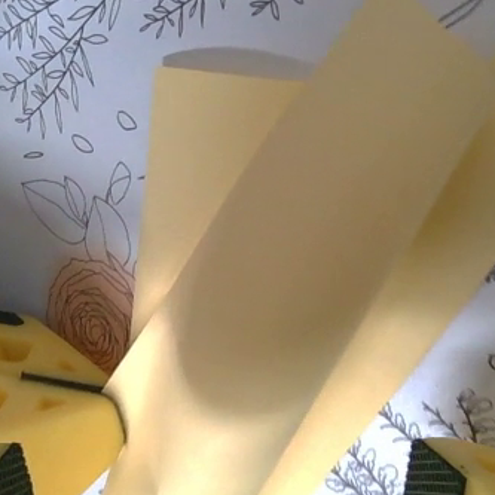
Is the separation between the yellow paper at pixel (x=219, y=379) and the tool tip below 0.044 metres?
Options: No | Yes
Yes
